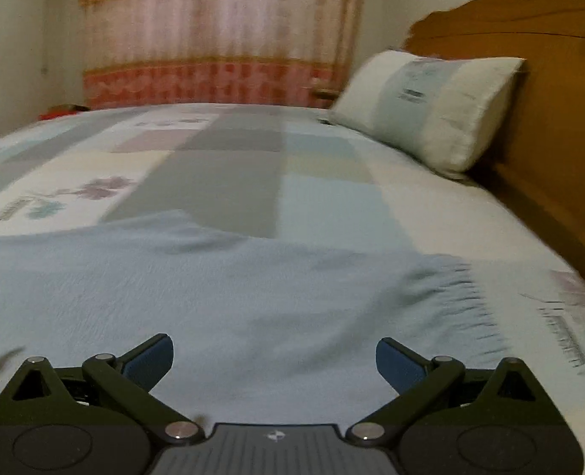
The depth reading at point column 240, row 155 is 623 millimetres.
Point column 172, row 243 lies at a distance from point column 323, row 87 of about 2092 millimetres.
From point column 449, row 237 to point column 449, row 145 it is 339 millimetres.
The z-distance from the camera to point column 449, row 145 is 630 millimetres.
